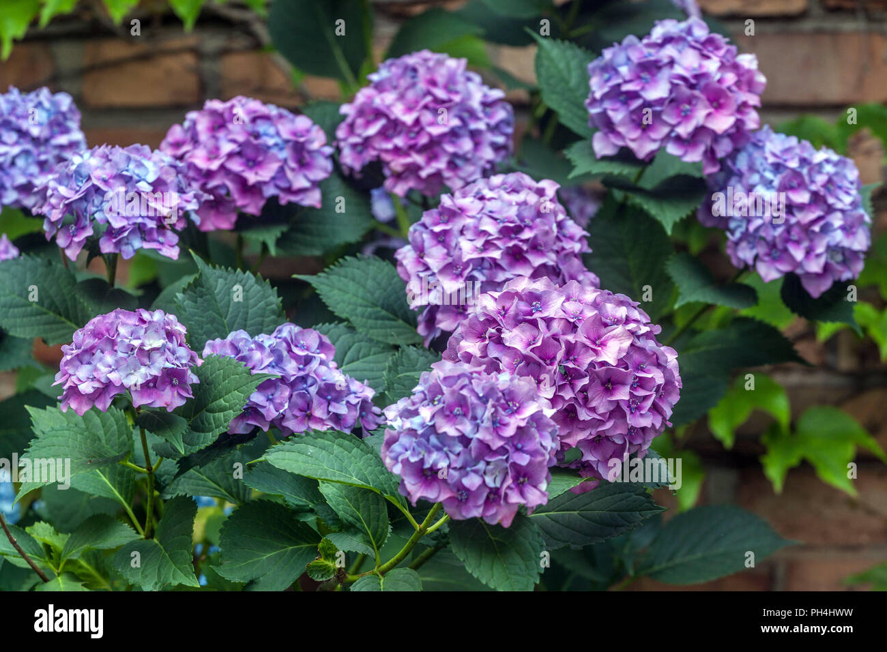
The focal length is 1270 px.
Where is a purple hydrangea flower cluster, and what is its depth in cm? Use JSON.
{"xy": [578, 363], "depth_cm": 93.3}
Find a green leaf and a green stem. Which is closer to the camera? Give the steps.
Green leaf: pixel (708, 545), depth ≈ 131.1 cm
Green stem: pixel (150, 486), depth ≈ 102.4 cm
Compare the depths: 102.4 < 131.1
Closer to the camera: green stem
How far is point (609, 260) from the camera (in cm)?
127.4
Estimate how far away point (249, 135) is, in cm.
122.3
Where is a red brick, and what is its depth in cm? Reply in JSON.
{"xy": [141, 73], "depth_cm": 169.3}
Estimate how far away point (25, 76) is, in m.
1.698
